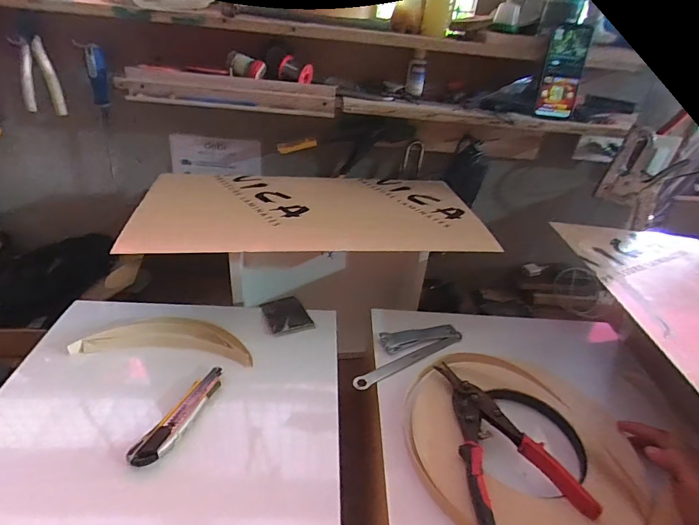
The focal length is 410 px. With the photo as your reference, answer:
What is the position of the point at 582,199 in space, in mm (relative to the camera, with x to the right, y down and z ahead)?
(593, -159, 1041)

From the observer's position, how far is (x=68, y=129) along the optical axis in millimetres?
947

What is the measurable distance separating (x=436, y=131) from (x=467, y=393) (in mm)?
694

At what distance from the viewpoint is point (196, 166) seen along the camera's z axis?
1.029 m

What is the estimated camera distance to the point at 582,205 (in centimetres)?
106.8

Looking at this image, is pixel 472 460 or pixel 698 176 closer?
pixel 472 460

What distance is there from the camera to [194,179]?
81.2cm

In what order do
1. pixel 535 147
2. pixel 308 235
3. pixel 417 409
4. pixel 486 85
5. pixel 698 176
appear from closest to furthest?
pixel 417 409 → pixel 308 235 → pixel 486 85 → pixel 535 147 → pixel 698 176

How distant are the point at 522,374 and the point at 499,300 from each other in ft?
2.409

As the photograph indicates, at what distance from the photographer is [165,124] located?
970 mm

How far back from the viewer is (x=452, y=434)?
522mm

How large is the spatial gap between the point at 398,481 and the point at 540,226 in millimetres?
908

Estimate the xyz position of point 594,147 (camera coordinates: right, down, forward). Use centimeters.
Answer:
(60.4, -28.2, 100.9)

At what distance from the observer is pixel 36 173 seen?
101.6cm

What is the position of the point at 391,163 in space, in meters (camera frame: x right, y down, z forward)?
(0.106, -0.251, 1.034)

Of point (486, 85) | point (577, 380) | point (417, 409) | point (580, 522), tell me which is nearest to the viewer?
point (580, 522)

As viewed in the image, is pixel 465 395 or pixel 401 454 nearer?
pixel 401 454

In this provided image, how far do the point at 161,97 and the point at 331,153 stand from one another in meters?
0.379

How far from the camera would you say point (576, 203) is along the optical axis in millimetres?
1075

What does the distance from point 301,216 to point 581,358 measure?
0.563 m

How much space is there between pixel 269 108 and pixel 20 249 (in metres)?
0.815

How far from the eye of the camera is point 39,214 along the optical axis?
42.01 inches

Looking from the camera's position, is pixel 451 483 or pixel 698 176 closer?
pixel 451 483
